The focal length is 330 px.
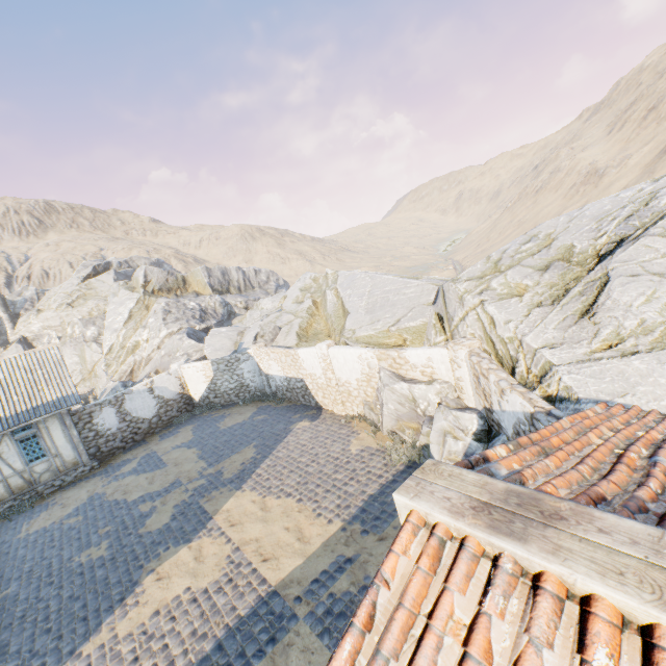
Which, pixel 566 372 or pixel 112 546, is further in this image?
pixel 112 546

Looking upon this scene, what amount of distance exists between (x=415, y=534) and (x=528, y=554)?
63 cm

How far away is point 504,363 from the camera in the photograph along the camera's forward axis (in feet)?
28.7

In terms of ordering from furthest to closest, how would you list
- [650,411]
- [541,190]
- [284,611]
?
1. [541,190]
2. [284,611]
3. [650,411]

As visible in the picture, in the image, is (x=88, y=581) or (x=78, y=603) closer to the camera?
(x=78, y=603)

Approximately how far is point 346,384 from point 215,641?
29.1 ft

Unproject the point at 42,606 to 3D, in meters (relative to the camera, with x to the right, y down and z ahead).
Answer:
(-7.44, 6.99, 8.52)

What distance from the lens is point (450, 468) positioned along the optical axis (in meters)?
2.32

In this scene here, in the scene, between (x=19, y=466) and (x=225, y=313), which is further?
(x=225, y=313)

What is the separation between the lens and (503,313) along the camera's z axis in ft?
30.2

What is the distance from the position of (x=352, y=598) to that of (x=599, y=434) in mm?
5615

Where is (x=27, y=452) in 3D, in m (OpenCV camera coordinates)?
(-13.81, 5.39, 15.05)

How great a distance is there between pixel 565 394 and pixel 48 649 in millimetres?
12118

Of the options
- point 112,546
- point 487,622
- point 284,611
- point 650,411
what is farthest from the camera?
point 112,546

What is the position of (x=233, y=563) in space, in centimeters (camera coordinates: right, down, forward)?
(-242, 562, 812)

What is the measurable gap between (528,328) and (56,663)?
41.8 feet

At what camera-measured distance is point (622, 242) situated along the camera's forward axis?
8.97 meters

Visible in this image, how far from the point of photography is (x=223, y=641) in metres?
6.32

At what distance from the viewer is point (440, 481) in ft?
7.30

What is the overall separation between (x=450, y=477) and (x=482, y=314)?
864 centimetres

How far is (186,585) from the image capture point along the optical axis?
25.8ft

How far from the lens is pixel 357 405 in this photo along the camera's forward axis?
13773 mm

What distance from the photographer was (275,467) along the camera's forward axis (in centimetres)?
1189
